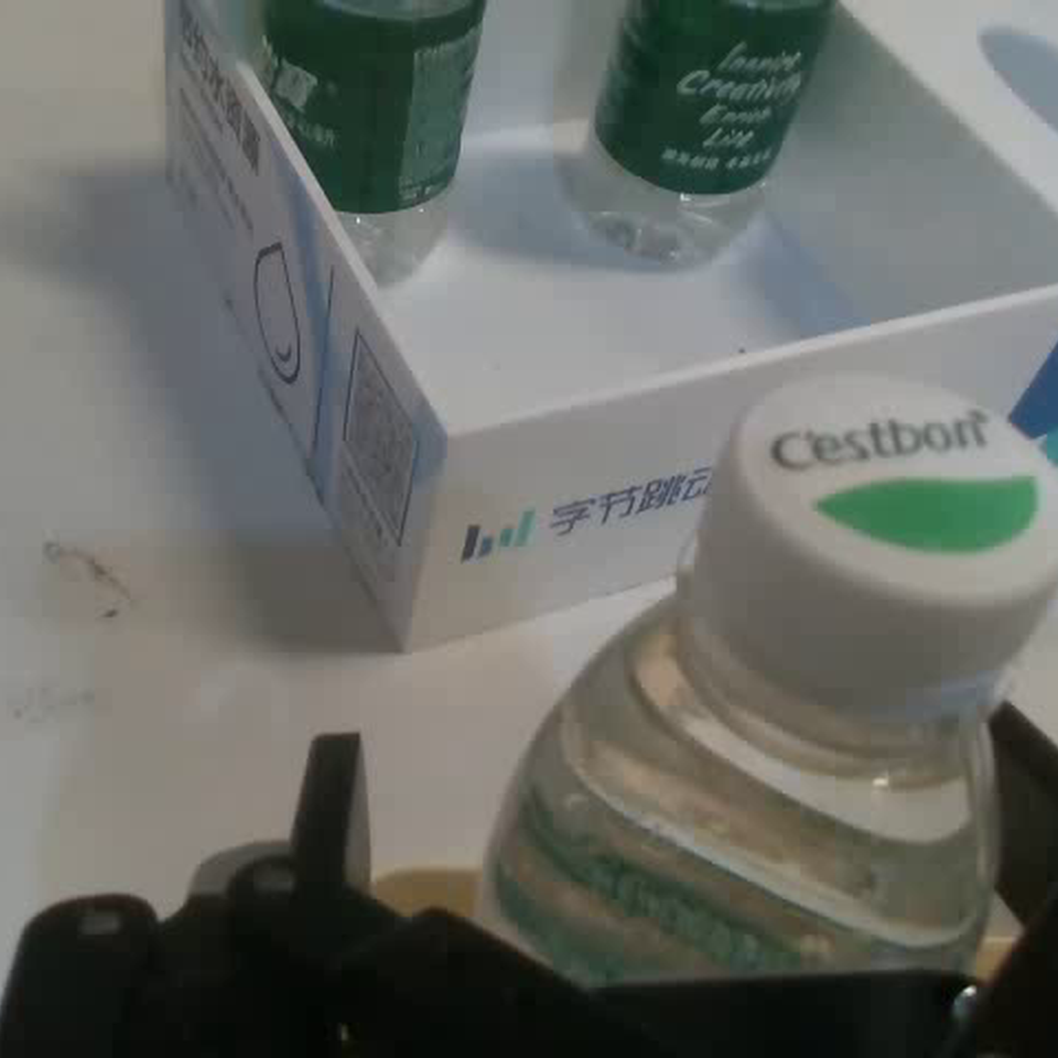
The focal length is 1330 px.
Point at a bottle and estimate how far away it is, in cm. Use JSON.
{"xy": [708, 76], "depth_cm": 38.2}
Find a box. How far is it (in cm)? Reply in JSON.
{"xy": [512, 417], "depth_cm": 27.7}
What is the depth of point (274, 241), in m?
0.345
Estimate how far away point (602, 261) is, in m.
0.438
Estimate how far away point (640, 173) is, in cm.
41.5
